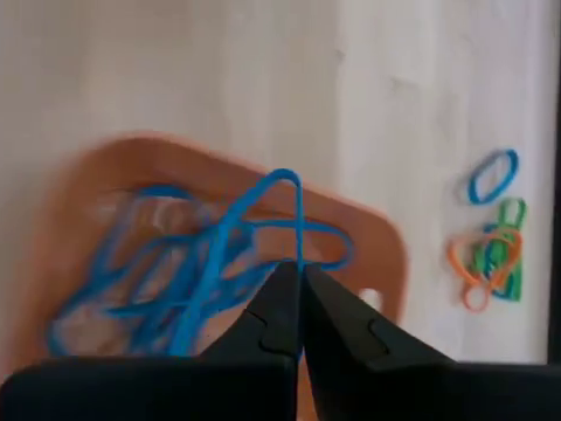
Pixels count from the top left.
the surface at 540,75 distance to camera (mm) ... 380
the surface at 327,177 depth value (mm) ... 232
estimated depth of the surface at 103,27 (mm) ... 159
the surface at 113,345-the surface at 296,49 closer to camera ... surface at 113,345
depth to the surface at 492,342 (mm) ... 346
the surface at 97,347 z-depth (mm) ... 161
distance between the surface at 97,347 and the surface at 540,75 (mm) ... 444
